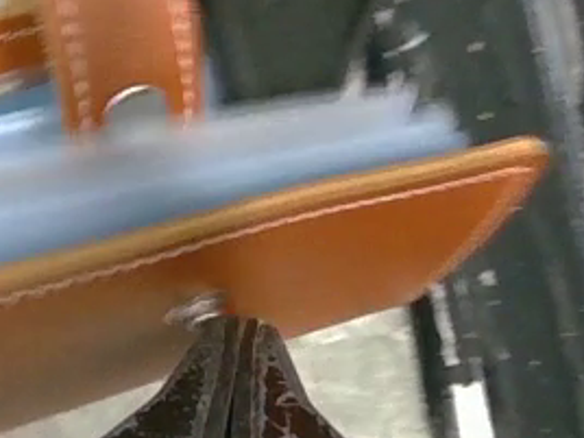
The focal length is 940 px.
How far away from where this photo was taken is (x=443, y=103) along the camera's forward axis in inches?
12.00

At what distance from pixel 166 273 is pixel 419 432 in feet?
0.563

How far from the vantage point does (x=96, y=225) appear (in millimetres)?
126

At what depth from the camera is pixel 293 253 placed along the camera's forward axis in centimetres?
13.3

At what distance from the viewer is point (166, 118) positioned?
0.135 m

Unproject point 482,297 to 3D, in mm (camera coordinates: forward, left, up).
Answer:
(294, -59, -24)

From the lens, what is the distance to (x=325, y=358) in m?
0.270

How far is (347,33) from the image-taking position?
0.558ft

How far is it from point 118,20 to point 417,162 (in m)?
0.046

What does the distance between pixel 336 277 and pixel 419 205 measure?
0.059 feet

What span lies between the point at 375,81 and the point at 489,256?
6.6 cm

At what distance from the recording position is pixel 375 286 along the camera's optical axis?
0.507 ft

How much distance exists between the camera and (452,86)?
30.7 centimetres

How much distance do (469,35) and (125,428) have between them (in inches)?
9.61

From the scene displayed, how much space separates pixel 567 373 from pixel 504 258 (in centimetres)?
4.2

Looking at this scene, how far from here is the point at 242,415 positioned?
10.2 cm

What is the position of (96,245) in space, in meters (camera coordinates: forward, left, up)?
(0.117, 0.024, -0.003)

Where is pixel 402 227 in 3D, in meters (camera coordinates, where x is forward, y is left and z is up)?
(0.139, -0.016, -0.001)
